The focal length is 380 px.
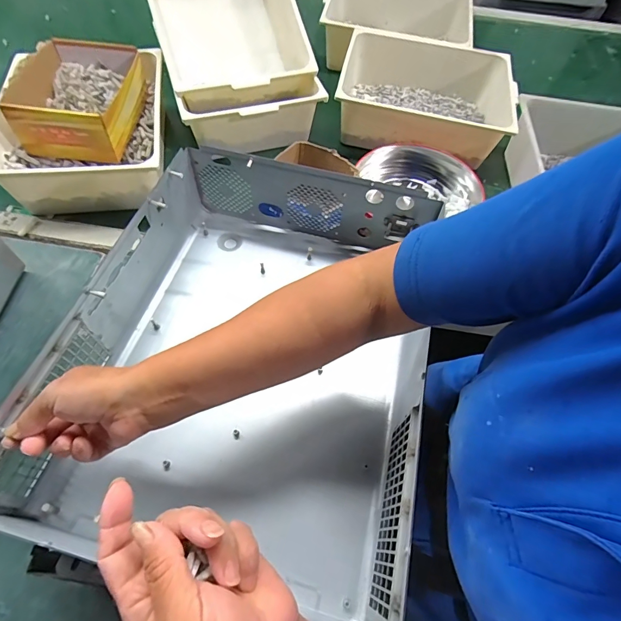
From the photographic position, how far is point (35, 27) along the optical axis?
104.9 centimetres

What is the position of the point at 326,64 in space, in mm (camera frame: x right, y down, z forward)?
(41, -635, 976)

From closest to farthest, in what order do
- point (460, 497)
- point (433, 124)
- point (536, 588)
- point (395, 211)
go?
point (536, 588) → point (460, 497) → point (395, 211) → point (433, 124)

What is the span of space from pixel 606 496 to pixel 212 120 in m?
0.762

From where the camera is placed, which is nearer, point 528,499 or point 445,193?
point 528,499

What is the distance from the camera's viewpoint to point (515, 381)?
0.221 meters

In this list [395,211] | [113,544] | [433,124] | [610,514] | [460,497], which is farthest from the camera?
[433,124]

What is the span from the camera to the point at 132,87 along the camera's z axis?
29.41 inches

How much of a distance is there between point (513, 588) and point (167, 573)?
0.185 metres

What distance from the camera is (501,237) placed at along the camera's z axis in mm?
216

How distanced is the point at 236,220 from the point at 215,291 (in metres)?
0.121

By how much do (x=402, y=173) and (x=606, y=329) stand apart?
2.170 feet

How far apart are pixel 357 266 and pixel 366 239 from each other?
253 mm

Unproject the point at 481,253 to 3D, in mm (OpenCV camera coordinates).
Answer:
(101, -34, 226)

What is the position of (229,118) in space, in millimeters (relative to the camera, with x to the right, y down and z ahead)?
(-152, -359, 706)

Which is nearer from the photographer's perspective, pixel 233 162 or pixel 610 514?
pixel 610 514

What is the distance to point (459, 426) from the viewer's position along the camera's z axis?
0.835ft

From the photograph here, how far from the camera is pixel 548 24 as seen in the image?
115.0 centimetres

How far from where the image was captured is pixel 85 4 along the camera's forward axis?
111.4 centimetres

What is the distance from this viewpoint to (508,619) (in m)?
0.199

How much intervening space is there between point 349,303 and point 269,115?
0.581 metres

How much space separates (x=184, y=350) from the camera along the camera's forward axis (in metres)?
0.288

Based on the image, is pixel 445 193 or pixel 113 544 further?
pixel 445 193
